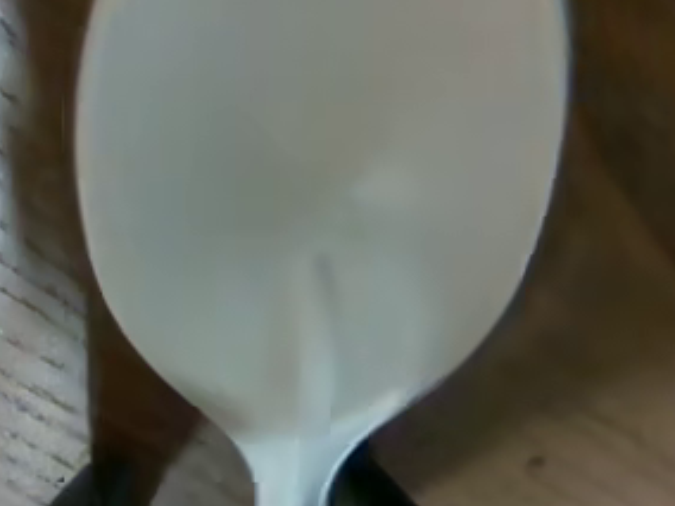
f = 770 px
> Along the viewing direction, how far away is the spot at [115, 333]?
The spot at [115, 333] sits 81 millimetres from the camera.
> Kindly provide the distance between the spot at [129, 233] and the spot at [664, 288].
The distance of the spot at [129, 233] from the spot at [664, 288] is about 56 millimetres.
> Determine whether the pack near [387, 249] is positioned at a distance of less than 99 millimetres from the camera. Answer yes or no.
I don't see the pack anywhere in the frame.
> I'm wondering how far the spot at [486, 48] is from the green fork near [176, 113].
I can't tell, because I don't see any green fork.
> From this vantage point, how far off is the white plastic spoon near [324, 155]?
The white plastic spoon near [324, 155] is at a depth of 69 millimetres.
